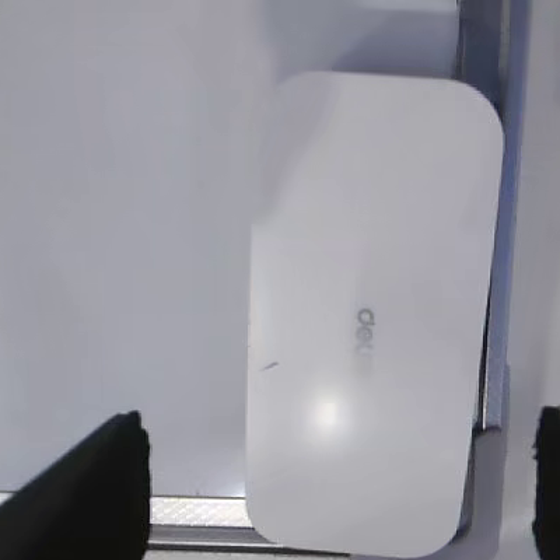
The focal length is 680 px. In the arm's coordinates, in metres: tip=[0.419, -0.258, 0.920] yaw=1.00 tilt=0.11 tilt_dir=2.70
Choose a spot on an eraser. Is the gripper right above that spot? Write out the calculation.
Eraser: at (364, 301)
Where the gripper would land: (338, 337)
Error right in the image ≈ 0.007 m
Error up in the image ≈ 0.009 m
Image right, in the arm's axes = (cos(yaw), sin(yaw)) = (cos(1.00), sin(1.00)) = (0.540, 0.841)
Image up, in the arm's axes = (-sin(yaw), cos(yaw)) = (-0.841, 0.540)
Move = error right · image right + error up · image up = 0.007 · (0.540, 0.841) + 0.009 · (-0.841, 0.540) = (-0.004, 0.011) m
New position = tip + move = (0.419, -0.258) + (-0.004, 0.011) = (0.415, -0.247) m
Length of the move = √((-0.004)² + 0.011²) = 0.012 m
Lined up (within 0.02 m)? 0.012 < 0.02, so yes
